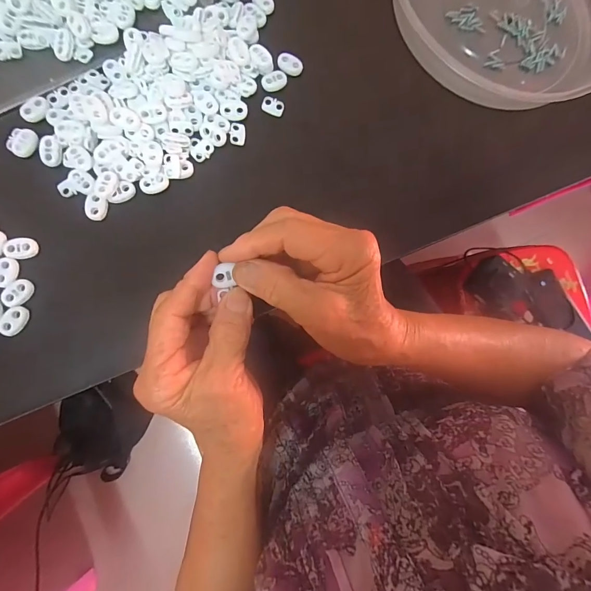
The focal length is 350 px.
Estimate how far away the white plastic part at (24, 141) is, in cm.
26.7
